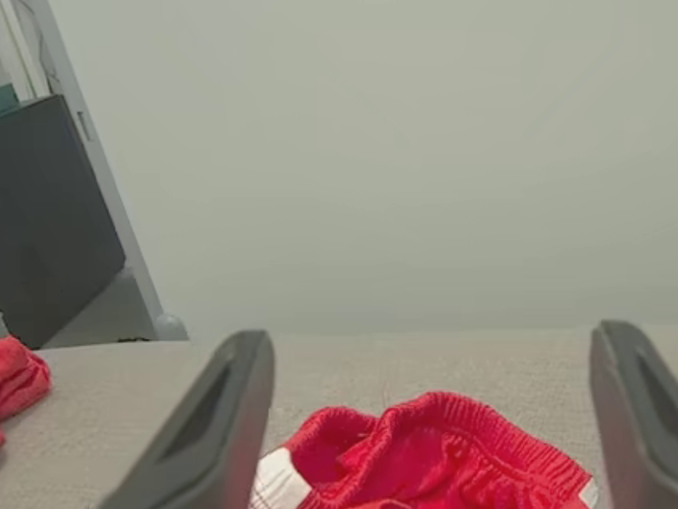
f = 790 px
Depth comparison between point 279,218 and point 640,429: which is farther?
Point 279,218

Depth comparison between point 311,48 and point 7,480: which is farther?
Point 311,48

Say the depth of point 80,31.
87.8 centimeters

